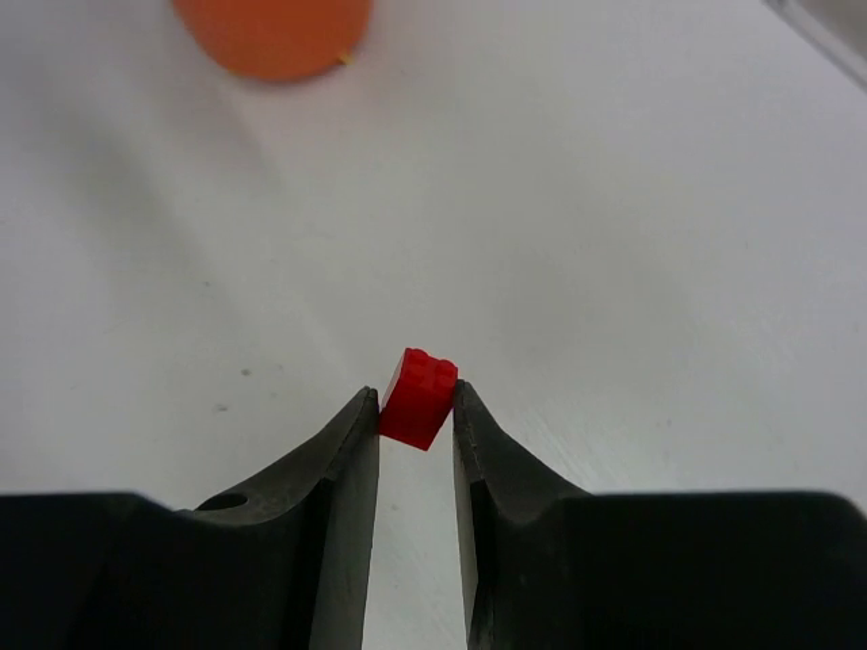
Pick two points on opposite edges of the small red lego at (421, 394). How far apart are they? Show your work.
True size ~ 2.4 cm
Opposite edges: (402, 441), (435, 360)
Size in pixels = sqrt((435 - 402)**2 + (441 - 360)**2) = 87 px
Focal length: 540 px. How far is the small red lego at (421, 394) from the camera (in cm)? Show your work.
Depth = focal length * true size / size in pixels = 540 * 2.4 / 87 = 14.9 cm
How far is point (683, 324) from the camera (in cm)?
35.0
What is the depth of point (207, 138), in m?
0.396
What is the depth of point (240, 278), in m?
0.366
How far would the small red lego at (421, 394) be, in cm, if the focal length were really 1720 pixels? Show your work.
Depth = focal length * true size / size in pixels = 1720 * 2.4 / 87 = 47.4 cm
